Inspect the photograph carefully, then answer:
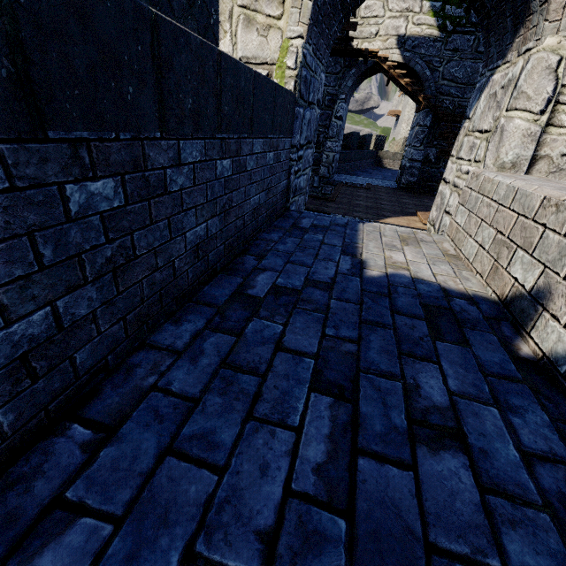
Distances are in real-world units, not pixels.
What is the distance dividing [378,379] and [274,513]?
910 mm

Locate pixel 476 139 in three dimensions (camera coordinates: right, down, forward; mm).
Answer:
(3137, -2333, 4594)

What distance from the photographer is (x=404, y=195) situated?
33.5 ft

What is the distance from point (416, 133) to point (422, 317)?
10.7 m

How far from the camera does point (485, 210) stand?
3.35 m

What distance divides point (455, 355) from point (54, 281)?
2.35 m

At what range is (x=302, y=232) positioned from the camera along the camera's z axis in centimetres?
405

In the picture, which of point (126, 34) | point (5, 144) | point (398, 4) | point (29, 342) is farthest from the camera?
point (398, 4)

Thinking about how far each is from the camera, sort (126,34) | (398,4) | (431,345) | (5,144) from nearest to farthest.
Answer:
1. (5,144)
2. (126,34)
3. (431,345)
4. (398,4)

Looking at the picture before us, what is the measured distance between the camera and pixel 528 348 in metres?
2.15

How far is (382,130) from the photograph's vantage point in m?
62.2

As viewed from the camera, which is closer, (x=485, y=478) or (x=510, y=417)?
(x=485, y=478)

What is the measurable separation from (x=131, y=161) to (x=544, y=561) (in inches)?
93.4

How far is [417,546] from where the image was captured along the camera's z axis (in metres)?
1.02

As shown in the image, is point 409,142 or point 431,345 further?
point 409,142

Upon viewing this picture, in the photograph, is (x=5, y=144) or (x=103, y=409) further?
(x=103, y=409)

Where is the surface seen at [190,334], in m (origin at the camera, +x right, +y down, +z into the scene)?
(-0.61, 0.34, 1.88)

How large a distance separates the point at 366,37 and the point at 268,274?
447 inches

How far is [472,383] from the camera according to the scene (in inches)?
69.4

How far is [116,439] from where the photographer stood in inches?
48.5

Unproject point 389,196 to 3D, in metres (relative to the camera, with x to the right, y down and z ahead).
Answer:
(3.67, -2.97, 9.75)

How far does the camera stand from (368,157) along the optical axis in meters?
18.0

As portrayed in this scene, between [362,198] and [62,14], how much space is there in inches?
347
